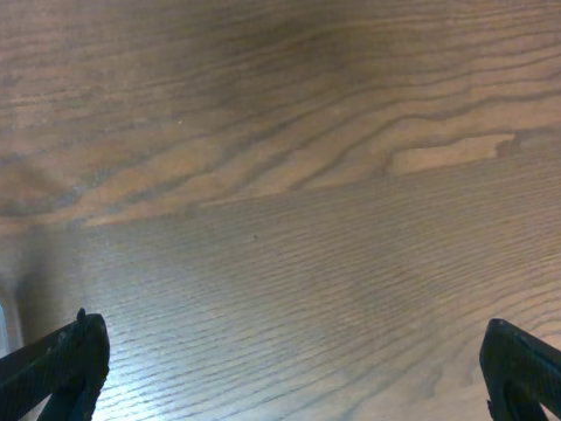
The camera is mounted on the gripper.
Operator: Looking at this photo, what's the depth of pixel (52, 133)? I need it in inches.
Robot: 9.9 inches
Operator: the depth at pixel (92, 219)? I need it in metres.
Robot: 0.256 metres
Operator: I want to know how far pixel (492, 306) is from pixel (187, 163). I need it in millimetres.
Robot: 270 millimetres
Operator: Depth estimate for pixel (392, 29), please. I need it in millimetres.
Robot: 297 millimetres
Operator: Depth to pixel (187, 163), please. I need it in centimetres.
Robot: 26.7 centimetres
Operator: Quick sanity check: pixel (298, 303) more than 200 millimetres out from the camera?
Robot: yes
